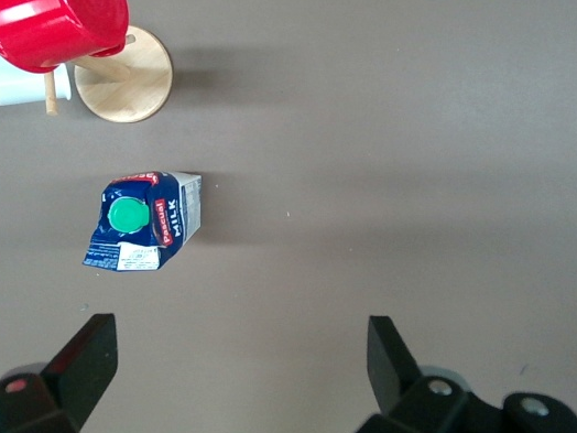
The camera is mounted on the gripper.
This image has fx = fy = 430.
> Is the white mug located at (9, 83) beyond where the jaws end up after a 45 cm advance along their pointing direction? (yes/no)
no
> How far does the milk located at (143, 224) sit from the gripper fingertips? Round it.
I estimate 24 cm.
> Please report the left/right offset of the white mug located at (9, 83) from the gripper. Round it.
About 23 cm left.
> How far above or below the gripper's pointing line does the white mug located at (9, 83) sit in the in-hand camera? Round it.
Jog 13 cm up.
